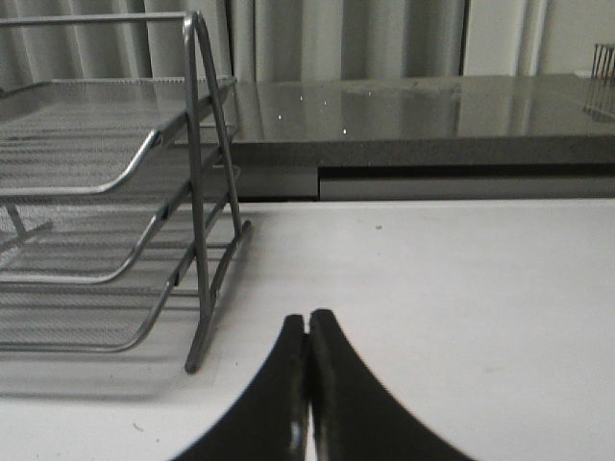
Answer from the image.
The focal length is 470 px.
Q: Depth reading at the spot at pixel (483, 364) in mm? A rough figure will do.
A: 386 millimeters.
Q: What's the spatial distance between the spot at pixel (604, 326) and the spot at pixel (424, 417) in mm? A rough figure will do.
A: 207 millimeters.
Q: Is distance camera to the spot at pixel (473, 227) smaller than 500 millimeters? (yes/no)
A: No.
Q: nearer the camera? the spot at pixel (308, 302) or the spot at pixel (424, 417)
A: The spot at pixel (424, 417).
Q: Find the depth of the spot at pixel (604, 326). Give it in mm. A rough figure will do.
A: 426 millimeters.
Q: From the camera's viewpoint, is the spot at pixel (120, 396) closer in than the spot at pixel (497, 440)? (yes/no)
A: No.
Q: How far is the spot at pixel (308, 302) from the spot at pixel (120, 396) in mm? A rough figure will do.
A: 189 millimeters.
